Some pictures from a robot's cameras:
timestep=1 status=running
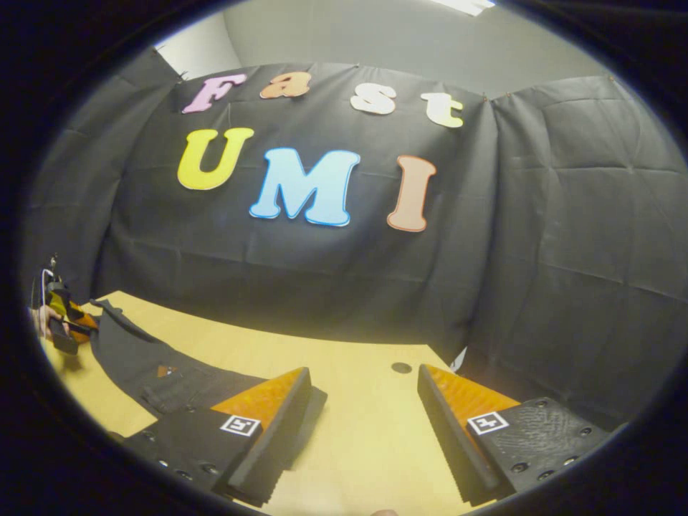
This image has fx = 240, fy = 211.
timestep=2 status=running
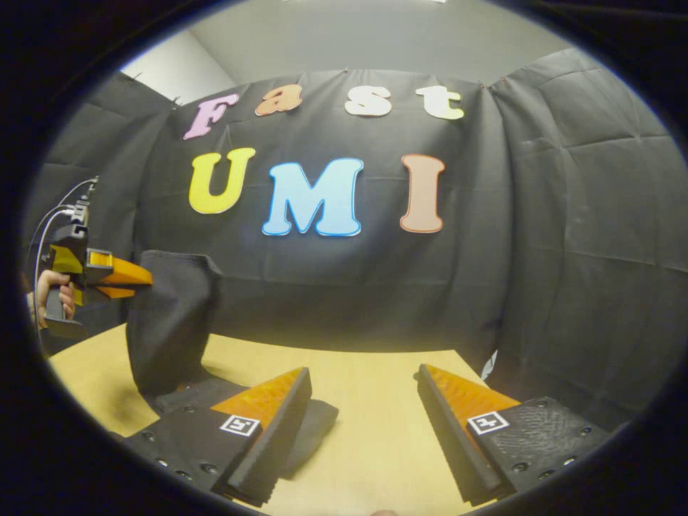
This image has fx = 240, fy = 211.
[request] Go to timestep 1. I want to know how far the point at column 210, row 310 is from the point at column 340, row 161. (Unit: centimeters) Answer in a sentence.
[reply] The estimated distance from the point at column 340, row 161 to the point at column 210, row 310 is 78.6 centimetres.
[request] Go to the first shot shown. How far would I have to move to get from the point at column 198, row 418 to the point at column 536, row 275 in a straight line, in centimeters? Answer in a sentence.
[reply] The Euclidean distance from the point at column 198, row 418 to the point at column 536, row 275 measures 94.0 centimetres.
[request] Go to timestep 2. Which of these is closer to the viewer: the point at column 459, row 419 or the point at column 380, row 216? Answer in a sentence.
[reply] Comparing the point at column 459, row 419 with the point at column 380, row 216, the nearer to the camera is the point at column 459, row 419.
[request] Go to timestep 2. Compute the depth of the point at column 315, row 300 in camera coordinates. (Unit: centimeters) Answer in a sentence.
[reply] Seen from the camera, the point at column 315, row 300 lies at a depth of 79.6 centimetres.
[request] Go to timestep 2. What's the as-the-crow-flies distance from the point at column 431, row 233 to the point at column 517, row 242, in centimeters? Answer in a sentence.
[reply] Measured point to point, the point at column 431, row 233 and the point at column 517, row 242 are 36.8 centimetres apart.
